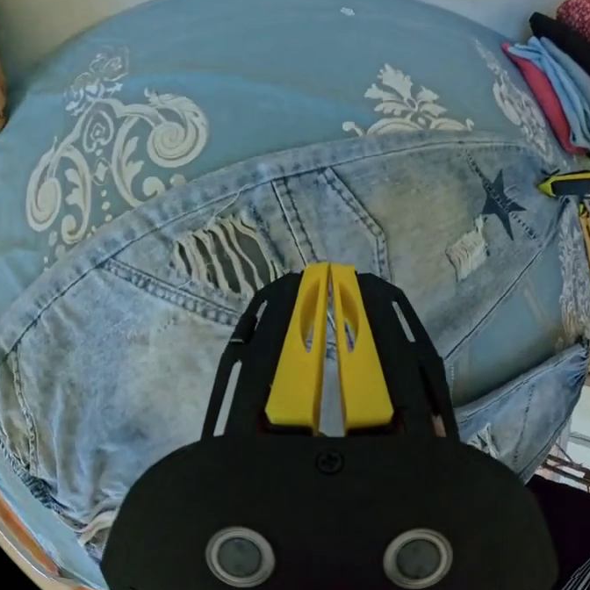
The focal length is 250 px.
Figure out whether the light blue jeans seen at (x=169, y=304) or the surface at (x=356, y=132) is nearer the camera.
the light blue jeans seen at (x=169, y=304)
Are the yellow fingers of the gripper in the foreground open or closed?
nearly closed
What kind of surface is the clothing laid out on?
It's on a blue cloth with a white ornamental print.
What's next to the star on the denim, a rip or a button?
A frayed, ripped patch is next to the star.
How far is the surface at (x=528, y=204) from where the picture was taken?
around 28.6 cm
